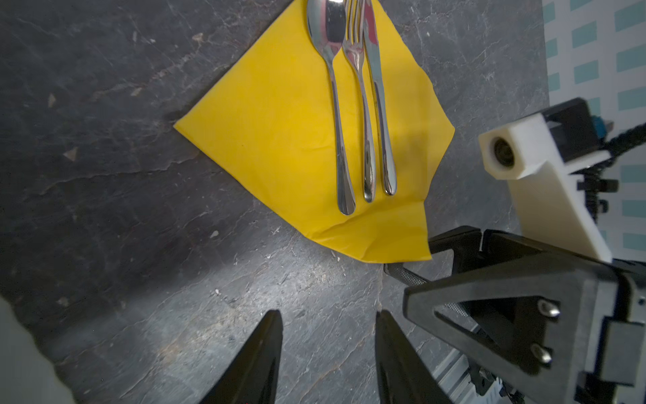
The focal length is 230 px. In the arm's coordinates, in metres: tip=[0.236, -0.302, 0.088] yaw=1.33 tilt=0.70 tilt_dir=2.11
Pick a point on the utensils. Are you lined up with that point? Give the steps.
Utensils: at (366, 165)
Spot straight below the gripper: (269, 272)
Gap right in the picture ≈ 0.087 m
Gap up in the picture ≈ 0.075 m
Picture right, in the arm's axes = (cos(yaw), sin(yaw)) = (cos(1.33), sin(1.33)) = (0.238, 0.971)
Picture up, in the arm's axes = (-sin(yaw), cos(yaw)) = (-0.971, 0.238)
Move = gap right × picture right + gap up × picture up = 0.087 × (0.238, 0.971) + 0.075 × (-0.971, 0.238) = (-0.052, 0.102) m
Target = tip + move = (0.236, -0.302) + (-0.052, 0.102) = (0.184, -0.200) m
Distance to move = √((-0.052)² + 0.102²) = 0.114 m
Lined up (within 0.02 m)? 0.114 ≥ 0.02, so no
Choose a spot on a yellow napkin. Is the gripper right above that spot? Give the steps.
Yellow napkin: at (273, 140)
Spot straight below the gripper: (269, 272)
Gap right in the picture ≈ 0.002 m
Gap up in the picture ≈ 0.087 m
Picture right, in the arm's axes = (cos(yaw), sin(yaw)) = (cos(1.33), sin(1.33)) = (0.238, 0.971)
Picture up, in the arm's axes = (-sin(yaw), cos(yaw)) = (-0.971, 0.238)
Move = gap right × picture right + gap up × picture up = 0.002 × (0.238, 0.971) + 0.087 × (-0.971, 0.238) = (-0.084, 0.023) m
Target = tip + move = (0.236, -0.302) + (-0.084, 0.023) = (0.152, -0.279) m
Distance to move = √((-0.084)² + 0.023²) = 0.087 m
Lined up (within 0.02 m)? 0.087 ≥ 0.02, so no
